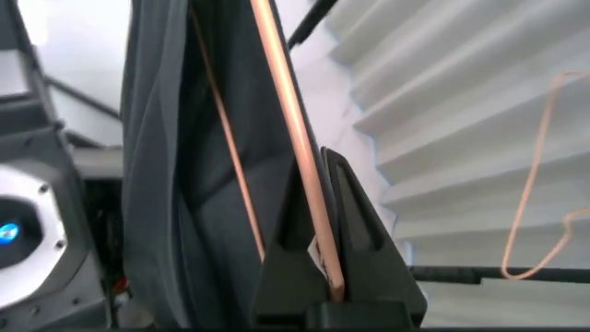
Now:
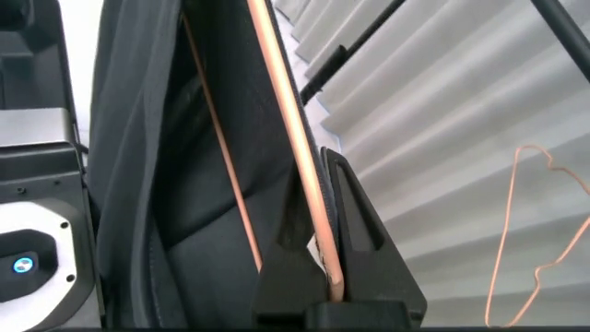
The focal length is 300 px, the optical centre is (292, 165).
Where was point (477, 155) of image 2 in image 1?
[502, 84]
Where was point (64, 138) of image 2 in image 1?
[25, 88]
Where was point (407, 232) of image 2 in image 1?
[419, 168]
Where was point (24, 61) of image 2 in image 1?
out of view
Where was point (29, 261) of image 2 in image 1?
[15, 227]
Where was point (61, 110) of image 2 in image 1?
[15, 53]
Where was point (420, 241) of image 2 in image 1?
[432, 177]
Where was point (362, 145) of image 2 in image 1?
[373, 77]
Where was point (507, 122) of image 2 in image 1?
[542, 44]
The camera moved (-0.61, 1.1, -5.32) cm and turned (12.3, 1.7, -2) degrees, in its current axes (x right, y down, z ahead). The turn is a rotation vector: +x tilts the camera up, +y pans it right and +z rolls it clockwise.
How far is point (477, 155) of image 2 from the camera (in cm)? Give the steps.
Same point in image 1: (502, 84)
Lens distortion: small
Corrected for the turn = (502, 84) rotated by (-12.3, -1.7, 2) degrees = (484, 158)
Disparity in x = 484 - 477 = 7 px, too small to triangulate
Estimated depth ~ 112.1 cm
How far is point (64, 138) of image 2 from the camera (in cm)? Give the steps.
Same point in image 1: (25, 88)
Lens distortion: small
Corrected for the turn = (25, 88) rotated by (-12.3, -1.7, 2) degrees = (20, 144)
Disparity in x = 20 - 64 = -44 px
Pixels from centre = 20 - 292 = -272 px
Depth = (focal length * move right - pixels from centre * move ahead) / disparity = (300 * (-0.61) - (-272) * (-5.32)) / (-44) = (-183 - 1447.04) / (-44) = -1630.04 / (-44) = 37.0 cm
